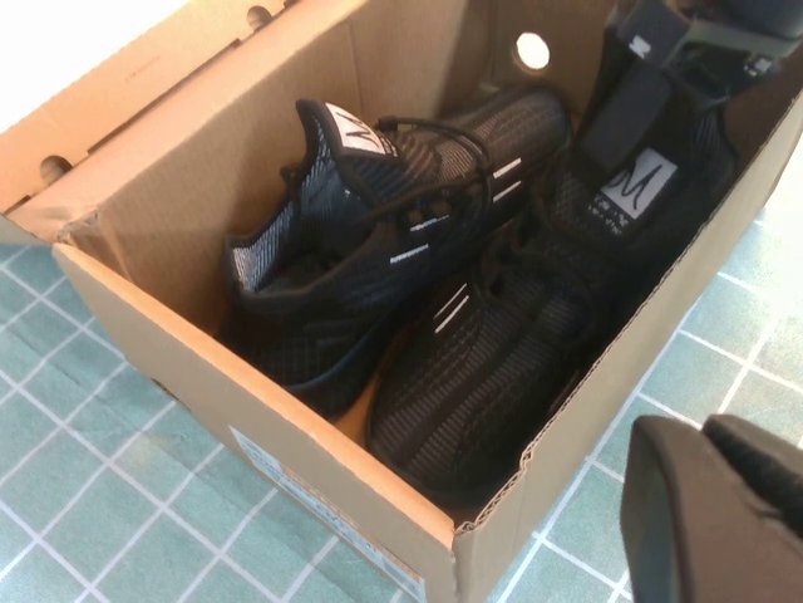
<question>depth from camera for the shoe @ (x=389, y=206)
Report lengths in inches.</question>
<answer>~14.6 inches</answer>
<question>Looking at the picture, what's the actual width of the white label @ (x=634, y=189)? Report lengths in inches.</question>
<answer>~0.7 inches</answer>
